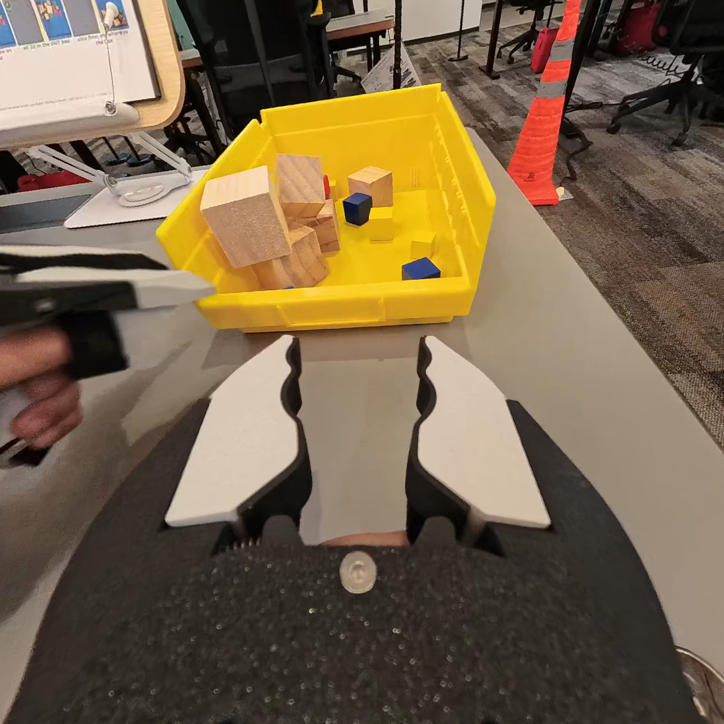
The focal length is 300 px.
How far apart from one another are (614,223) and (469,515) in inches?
75.06

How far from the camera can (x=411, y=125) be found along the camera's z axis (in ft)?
1.181

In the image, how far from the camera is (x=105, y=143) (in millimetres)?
3287

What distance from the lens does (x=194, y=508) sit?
6.2cm

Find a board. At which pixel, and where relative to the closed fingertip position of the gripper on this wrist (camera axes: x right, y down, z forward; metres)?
[78, 98], offset (-0.318, -0.287, 0.198)

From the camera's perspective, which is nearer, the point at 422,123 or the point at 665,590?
the point at 665,590

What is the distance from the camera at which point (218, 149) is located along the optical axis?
2259mm

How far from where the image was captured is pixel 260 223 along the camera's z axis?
229 mm

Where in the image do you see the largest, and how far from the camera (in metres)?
(244, 215), 0.222 metres

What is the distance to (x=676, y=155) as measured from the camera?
1.726m

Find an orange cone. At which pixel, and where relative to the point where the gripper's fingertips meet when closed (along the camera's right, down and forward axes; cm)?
[548, 113], offset (83.9, -110.4, 122.0)

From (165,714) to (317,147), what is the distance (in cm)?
46.8

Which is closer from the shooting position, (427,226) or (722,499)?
(722,499)

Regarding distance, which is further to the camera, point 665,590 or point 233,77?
point 233,77

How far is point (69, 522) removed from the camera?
19.2 cm

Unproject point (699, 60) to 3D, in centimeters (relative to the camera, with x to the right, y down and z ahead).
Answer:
(210.7, -187.9, 189.5)

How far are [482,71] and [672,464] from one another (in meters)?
4.728

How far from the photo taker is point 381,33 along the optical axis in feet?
5.689

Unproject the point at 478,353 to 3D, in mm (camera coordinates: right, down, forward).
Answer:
(89, -7, 233)

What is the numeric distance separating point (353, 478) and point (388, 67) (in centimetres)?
238.6
